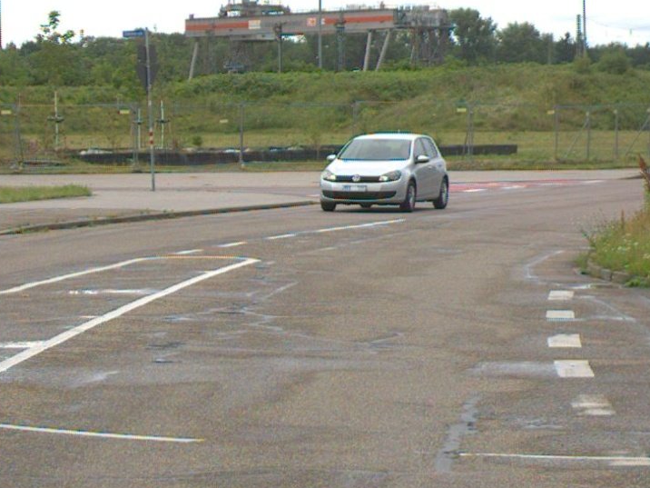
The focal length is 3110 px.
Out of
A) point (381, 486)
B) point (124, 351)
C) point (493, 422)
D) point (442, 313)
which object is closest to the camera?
point (381, 486)

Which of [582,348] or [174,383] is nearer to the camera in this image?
[174,383]

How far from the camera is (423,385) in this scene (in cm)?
2014

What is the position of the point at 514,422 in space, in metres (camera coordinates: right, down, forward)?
(1.07, 1.00, 17.67)

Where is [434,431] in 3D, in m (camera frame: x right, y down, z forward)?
(0.60, 1.01, 17.04)

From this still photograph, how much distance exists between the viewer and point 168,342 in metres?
23.6

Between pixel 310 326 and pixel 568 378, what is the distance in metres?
5.15

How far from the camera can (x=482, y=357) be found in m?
22.4

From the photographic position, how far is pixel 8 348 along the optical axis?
22660mm

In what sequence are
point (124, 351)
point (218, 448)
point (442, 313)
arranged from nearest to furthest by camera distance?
point (218, 448) → point (124, 351) → point (442, 313)

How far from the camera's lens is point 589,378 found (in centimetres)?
2053

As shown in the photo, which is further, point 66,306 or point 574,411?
point 66,306

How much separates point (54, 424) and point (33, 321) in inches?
340

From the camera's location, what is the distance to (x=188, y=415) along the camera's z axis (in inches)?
702

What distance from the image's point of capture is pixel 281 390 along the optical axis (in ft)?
64.3

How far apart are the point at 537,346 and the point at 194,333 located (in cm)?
279

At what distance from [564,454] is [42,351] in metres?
7.38

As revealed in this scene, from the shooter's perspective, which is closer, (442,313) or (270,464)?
(270,464)

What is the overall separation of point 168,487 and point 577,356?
348 inches

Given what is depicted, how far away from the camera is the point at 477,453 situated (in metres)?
16.0

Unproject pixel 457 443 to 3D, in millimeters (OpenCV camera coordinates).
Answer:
(694, 1038, 16382)

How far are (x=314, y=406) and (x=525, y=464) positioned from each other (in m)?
3.27

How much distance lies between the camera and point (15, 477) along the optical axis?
1449cm
